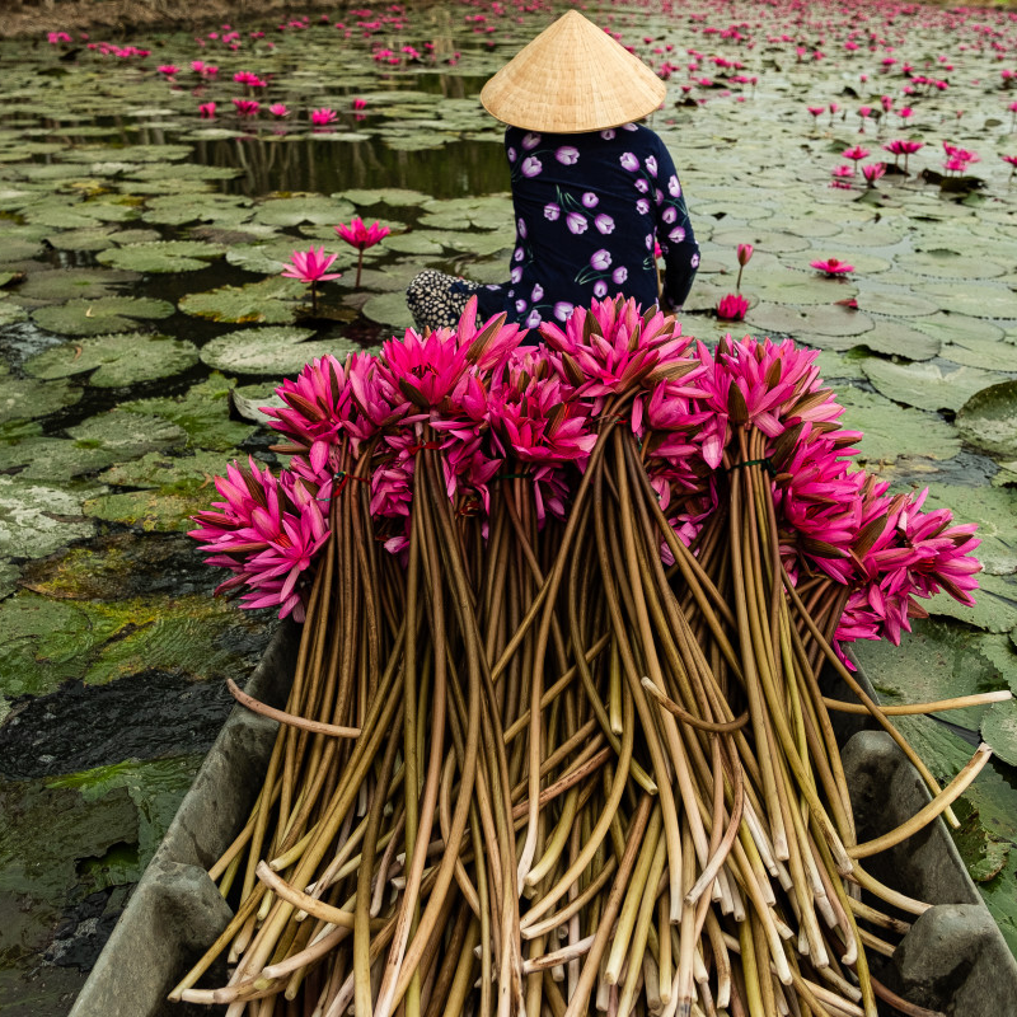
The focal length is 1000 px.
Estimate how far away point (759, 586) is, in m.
1.339
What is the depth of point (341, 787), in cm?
120.8
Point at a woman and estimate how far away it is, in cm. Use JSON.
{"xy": [579, 186], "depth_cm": 220.8}
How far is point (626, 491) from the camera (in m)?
1.325
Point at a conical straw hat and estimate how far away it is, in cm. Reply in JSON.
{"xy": [572, 81], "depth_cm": 202.6}
